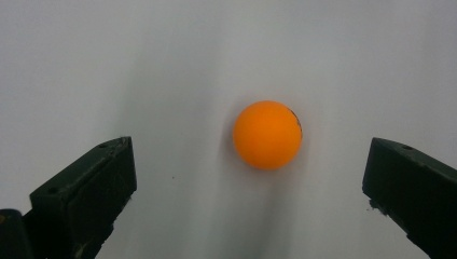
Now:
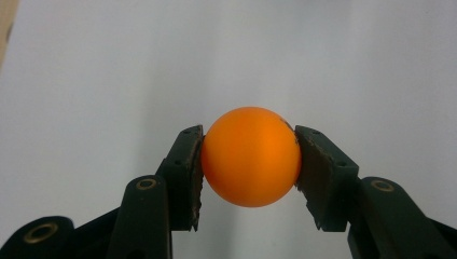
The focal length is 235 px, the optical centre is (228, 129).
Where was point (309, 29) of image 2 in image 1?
[345, 11]
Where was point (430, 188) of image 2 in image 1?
out of view
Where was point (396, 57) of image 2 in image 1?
out of view
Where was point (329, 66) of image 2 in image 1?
[370, 60]
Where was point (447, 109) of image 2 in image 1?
out of view
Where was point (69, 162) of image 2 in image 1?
[18, 167]
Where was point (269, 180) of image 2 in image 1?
moved
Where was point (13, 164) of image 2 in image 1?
out of view
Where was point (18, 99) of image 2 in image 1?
out of view
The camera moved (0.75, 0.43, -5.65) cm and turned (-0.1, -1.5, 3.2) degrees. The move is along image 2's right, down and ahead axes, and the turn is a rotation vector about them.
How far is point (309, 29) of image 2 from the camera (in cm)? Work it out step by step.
In image 1: (345, 11)
Lens distortion: small
Without the rotation = (345, 11) rotated by (0.1, 1.5, -3.2) degrees = (346, 2)
Disparity in x = 346 - 309 = 37 px
Pixels from centre = 346 - 228 = 118 px
Depth = (focal length * move right - pixels from centre * move ahead) / disparity = (235 * 0.75 - 118 * (-5.65)) / 37 = (176.25 - (-666.7)) / 37 = 842.95 / 37 = 22.8 cm
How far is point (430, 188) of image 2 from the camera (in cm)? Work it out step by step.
In image 1: out of view, so can't triangulate
Estimated depth ≈ 18.8 cm
